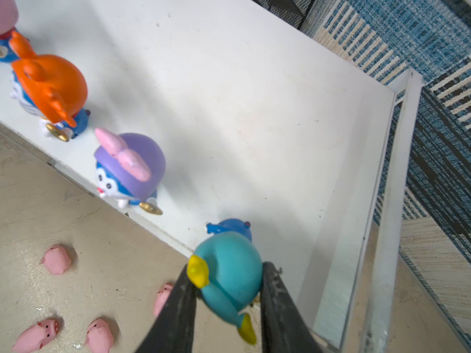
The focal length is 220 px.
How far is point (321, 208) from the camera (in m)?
0.146
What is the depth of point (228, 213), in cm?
13.2
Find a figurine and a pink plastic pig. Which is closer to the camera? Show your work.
Figurine: pixel (129, 156), depth ≈ 8.1 cm
Pink plastic pig: pixel (100, 339), depth ≈ 33.3 cm
Comparison: 8.1 < 33.3
Closer: figurine
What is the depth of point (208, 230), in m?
0.101
